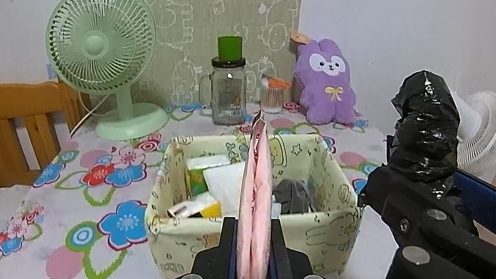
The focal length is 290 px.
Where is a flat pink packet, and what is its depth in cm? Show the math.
Location: (257, 199)
Endpoints: (237, 222), (270, 223)
Span in pixels = sqrt((270 - 237)^2 + (223 - 222)^2) = 33 px
Actual span: about 1.1 cm
Depth = focal length * actual span / span in pixels = 290 * 1.1 / 33 = 9.7 cm
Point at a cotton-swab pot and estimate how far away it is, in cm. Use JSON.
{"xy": [273, 99], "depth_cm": 67.0}
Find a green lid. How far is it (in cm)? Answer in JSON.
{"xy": [230, 48], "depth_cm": 55.3}
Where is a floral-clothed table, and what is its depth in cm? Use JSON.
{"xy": [83, 199], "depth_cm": 38.9}
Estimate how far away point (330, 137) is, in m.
0.58
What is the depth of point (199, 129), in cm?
60.4
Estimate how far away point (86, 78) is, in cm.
45.4
